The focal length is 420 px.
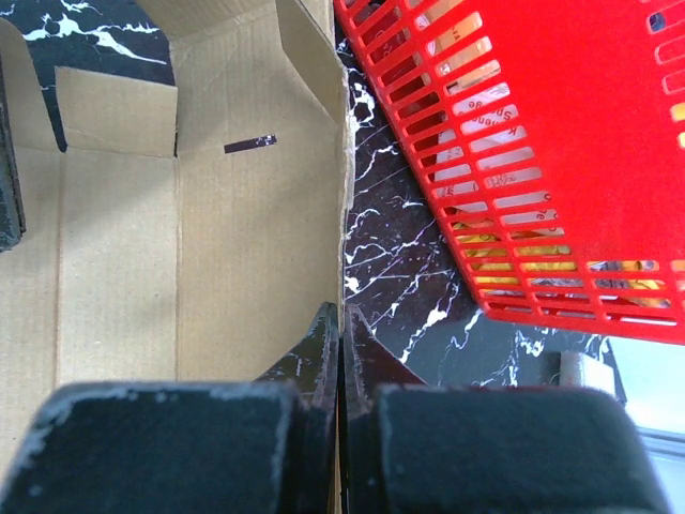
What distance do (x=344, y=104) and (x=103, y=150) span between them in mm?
121

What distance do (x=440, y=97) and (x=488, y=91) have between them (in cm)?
3.4

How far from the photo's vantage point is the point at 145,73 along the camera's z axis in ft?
0.741

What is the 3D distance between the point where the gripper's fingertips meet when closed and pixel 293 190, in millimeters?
58

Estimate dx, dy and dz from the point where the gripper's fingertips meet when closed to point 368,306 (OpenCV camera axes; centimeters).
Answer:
(1.8, 1.5, 16.6)

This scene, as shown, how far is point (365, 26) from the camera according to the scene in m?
0.302

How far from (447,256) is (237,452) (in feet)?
1.220

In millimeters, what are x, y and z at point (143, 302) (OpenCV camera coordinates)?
(-96, 19, 198)

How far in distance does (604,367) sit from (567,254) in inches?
12.93

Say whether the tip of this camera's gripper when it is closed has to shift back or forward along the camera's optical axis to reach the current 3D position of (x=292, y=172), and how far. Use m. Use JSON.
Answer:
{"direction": "forward", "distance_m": 0.025}

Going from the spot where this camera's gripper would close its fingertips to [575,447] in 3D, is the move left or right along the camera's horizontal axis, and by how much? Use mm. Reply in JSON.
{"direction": "right", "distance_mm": 19}

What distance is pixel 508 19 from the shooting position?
0.782 feet

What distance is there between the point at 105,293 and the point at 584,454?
20.5cm

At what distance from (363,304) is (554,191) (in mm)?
154

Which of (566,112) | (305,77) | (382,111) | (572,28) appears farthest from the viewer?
(382,111)

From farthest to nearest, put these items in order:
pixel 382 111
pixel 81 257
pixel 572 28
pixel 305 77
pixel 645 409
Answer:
pixel 645 409
pixel 382 111
pixel 572 28
pixel 81 257
pixel 305 77

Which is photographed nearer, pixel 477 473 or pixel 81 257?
pixel 477 473

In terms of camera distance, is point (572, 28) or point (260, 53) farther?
point (572, 28)

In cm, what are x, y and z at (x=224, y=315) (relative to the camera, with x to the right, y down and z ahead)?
(-5.5, 2.4, 18.9)

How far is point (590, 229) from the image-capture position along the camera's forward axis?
11.00 inches

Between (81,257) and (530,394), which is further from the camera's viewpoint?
(81,257)

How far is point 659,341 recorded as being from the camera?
290mm

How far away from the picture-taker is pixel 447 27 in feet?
0.865

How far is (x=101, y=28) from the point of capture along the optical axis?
214mm

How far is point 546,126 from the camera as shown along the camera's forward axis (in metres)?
0.259

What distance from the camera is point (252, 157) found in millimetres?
184

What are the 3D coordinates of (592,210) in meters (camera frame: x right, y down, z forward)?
(0.160, -0.033, 0.271)
